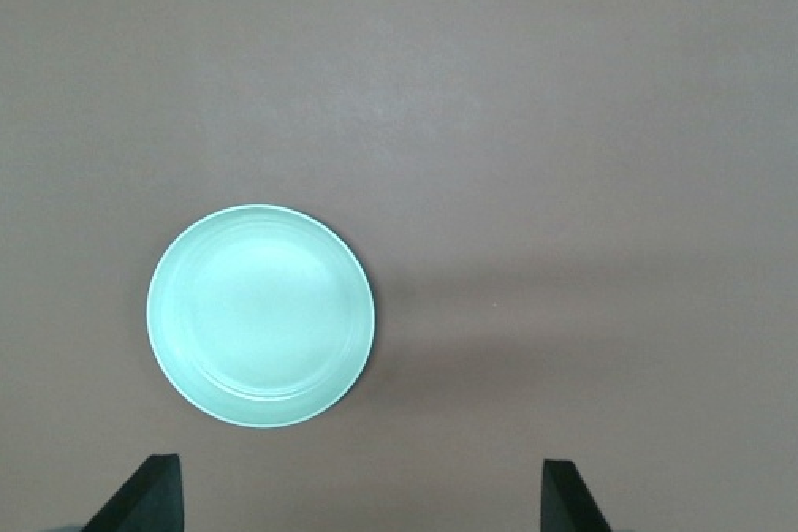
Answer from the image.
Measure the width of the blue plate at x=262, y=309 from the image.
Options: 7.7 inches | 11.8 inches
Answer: 7.7 inches
